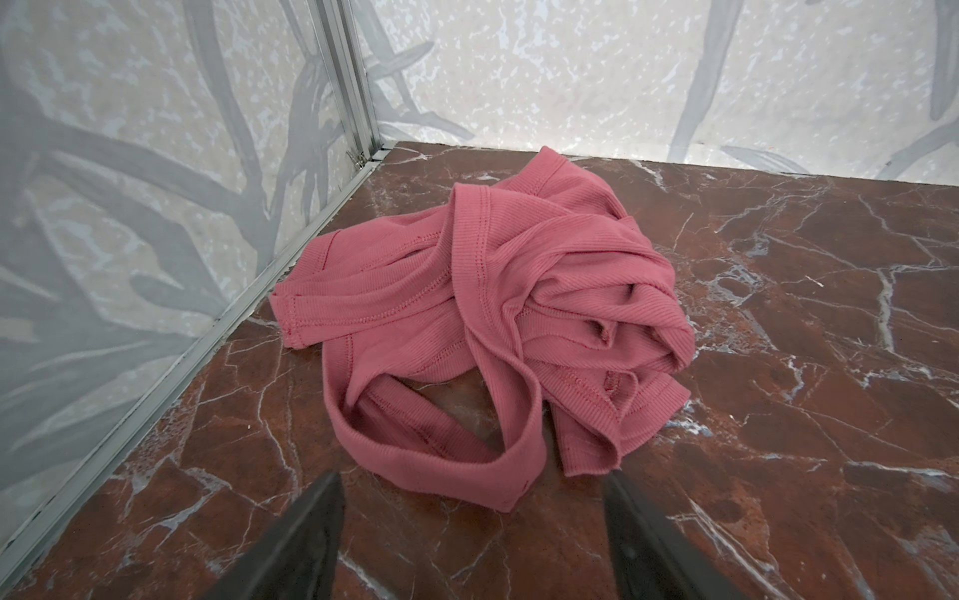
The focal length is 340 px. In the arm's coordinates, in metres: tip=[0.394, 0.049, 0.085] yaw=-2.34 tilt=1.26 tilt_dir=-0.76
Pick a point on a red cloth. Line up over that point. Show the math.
Red cloth: at (517, 282)
Spot straight below the gripper: (482, 555)
Gap right in the picture ≈ 0.024 m
Gap up in the picture ≈ 0.108 m
Picture right, in the arm's axes = (cos(yaw), sin(yaw)) = (cos(-2.34), sin(-2.34)) = (-0.696, -0.718)
Picture up, in the arm's axes = (-sin(yaw), cos(yaw)) = (0.718, -0.696)
Move = gap right × picture right + gap up × picture up = 0.024 × (-0.696, -0.718) + 0.108 × (0.718, -0.696) = (0.061, -0.092) m
Goal = tip + move = (0.394, 0.049) + (0.061, -0.092) = (0.455, -0.043) m
Length of the move = √(0.061² + (-0.092)²) = 0.110 m
Lined up already (within 0.02 m)? 0.110 ≥ 0.02, so no
